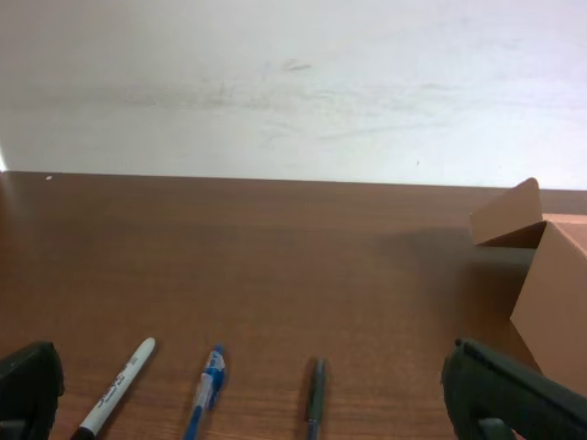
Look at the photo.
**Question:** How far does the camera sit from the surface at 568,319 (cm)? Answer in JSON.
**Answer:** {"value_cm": 28.2}

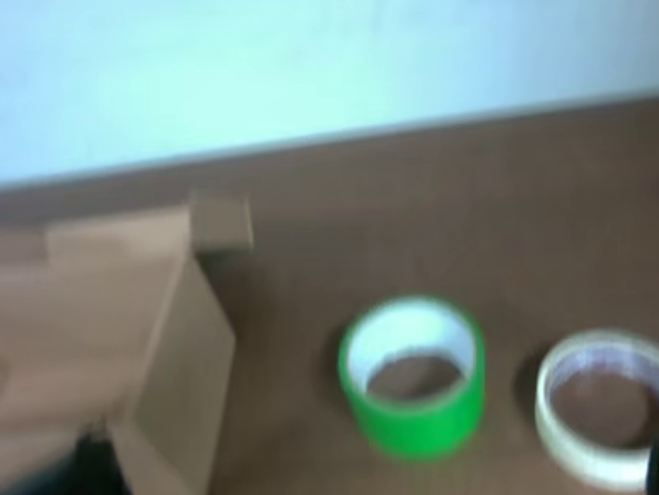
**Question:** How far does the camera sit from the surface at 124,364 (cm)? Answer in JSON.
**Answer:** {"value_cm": 44.3}

